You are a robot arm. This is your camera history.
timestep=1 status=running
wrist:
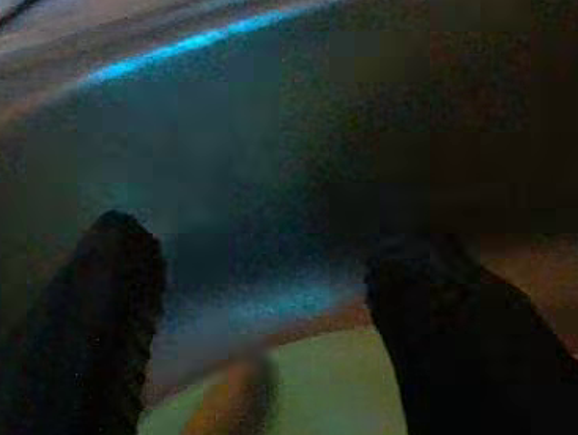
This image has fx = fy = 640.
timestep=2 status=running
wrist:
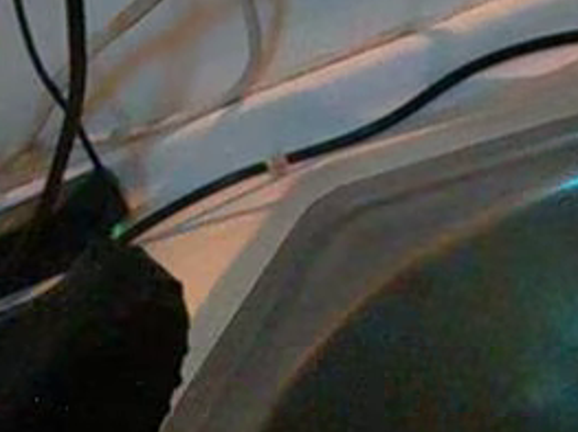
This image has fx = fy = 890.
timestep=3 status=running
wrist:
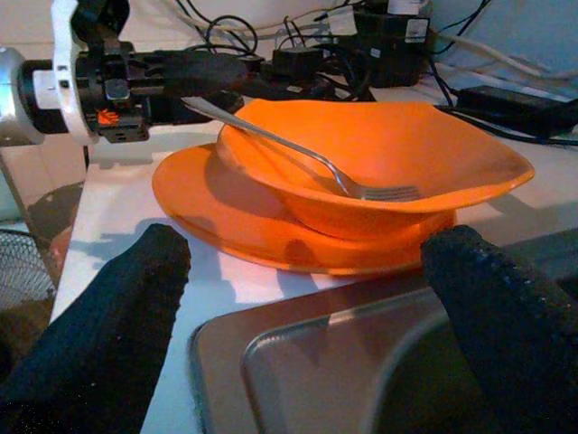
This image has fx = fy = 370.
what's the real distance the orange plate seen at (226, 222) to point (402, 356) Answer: It comes to 5.4 inches.
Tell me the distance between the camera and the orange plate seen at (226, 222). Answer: Somewhere near 9.8 inches.
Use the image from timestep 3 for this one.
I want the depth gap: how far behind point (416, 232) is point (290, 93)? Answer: 11.2 inches, approximately.
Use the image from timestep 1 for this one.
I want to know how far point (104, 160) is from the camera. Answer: Around 11.4 inches.
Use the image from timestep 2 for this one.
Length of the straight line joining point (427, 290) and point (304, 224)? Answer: Best guess: 3.2 inches.
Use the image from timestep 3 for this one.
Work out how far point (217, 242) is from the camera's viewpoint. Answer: Point (217, 242) sits about 8.9 inches away.
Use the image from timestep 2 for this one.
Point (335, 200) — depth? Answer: Maybe 15.0 inches.
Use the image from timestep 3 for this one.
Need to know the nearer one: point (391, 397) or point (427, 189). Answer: The closer one is point (391, 397).
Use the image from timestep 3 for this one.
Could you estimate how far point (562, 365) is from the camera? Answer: 2.3 inches.
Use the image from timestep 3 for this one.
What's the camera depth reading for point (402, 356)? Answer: Close to 6.8 inches.
